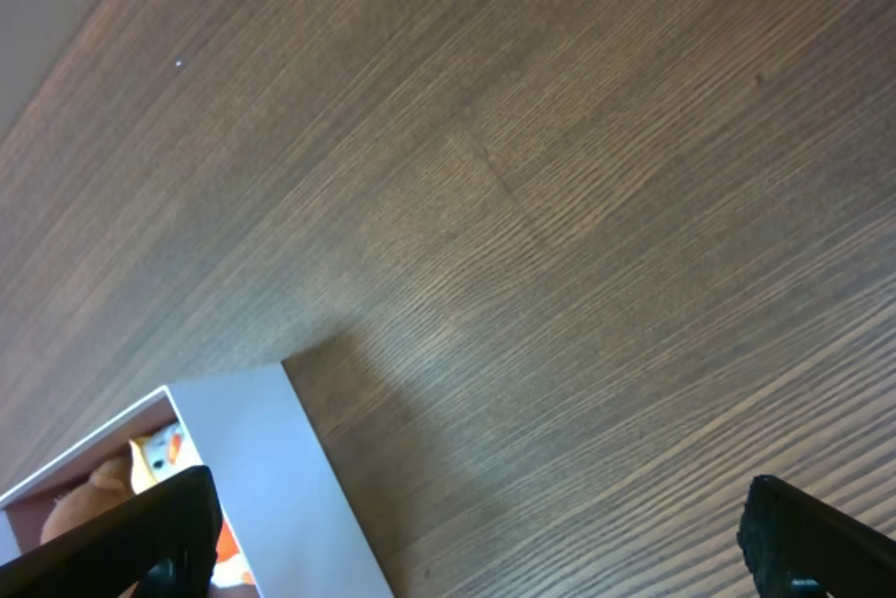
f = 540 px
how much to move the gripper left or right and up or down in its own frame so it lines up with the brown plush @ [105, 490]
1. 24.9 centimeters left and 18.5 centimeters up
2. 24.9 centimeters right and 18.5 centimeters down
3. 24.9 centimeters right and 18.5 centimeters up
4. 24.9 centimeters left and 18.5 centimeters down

4. 24.9 centimeters left and 18.5 centimeters down

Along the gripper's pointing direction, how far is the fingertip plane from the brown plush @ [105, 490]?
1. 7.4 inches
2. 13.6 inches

1. 7.4 inches

